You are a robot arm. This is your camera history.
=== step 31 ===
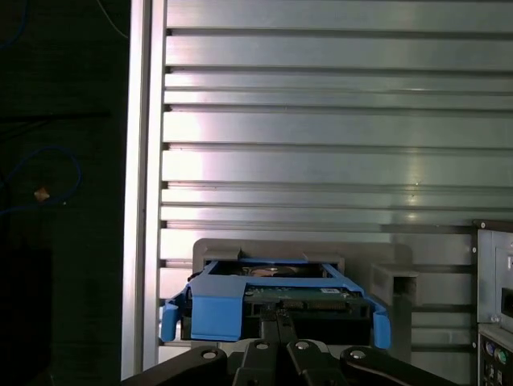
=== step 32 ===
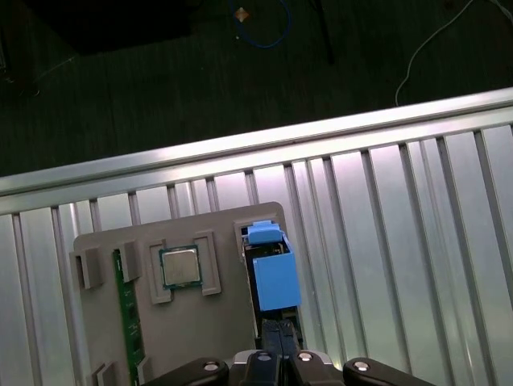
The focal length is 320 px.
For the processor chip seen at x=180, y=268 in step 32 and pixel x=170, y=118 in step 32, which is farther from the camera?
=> Pixel x=170, y=118 in step 32.
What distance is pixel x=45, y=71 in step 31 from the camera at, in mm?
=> ~1138 mm.
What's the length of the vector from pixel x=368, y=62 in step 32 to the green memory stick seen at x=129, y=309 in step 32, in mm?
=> ~1152 mm.
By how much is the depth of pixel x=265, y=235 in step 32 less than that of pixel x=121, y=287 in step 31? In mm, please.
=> 951 mm.
